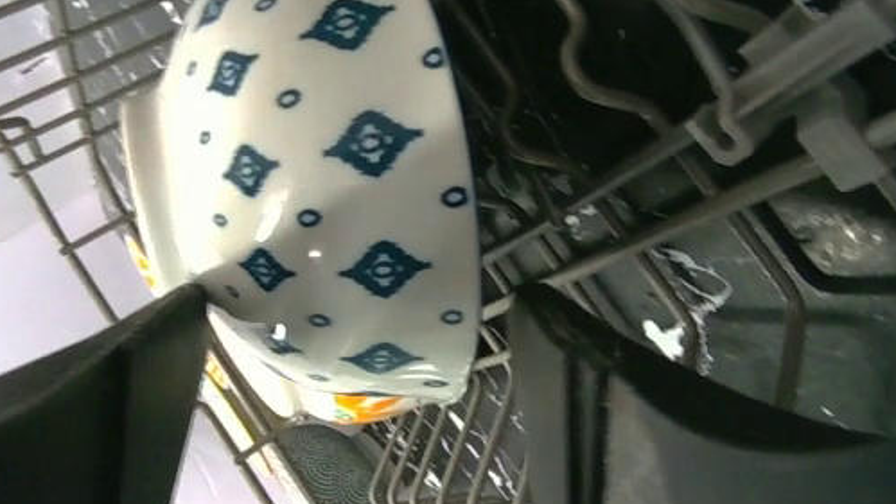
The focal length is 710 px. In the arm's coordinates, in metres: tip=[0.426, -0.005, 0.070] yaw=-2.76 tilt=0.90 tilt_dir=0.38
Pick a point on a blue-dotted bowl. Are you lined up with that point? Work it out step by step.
Blue-dotted bowl: at (297, 146)
Spot straight below the gripper: (357, 299)
Error right in the picture ~ -0.006 m
Error up in the picture ~ 0.044 m
Picture right, in the arm's axes = (cos(yaw), sin(yaw)) = (cos(-2.76), sin(-2.76)) = (-0.928, -0.372)
Picture up, in the arm's axes = (-sin(yaw), cos(yaw)) = (0.372, -0.928)
Move = error right * picture right + error up * picture up = -0.006 * (-0.928, -0.372) + 0.044 * (0.372, -0.928) = (0.022, -0.039) m
Goal = tip + move = (0.426, -0.005) + (0.022, -0.039) = (0.448, -0.044) m
Distance to move = sqrt(0.022**2 + (-0.039)**2) = 0.045 m
Lined up (within 0.02 m)? 0.045 >= 0.02, so no
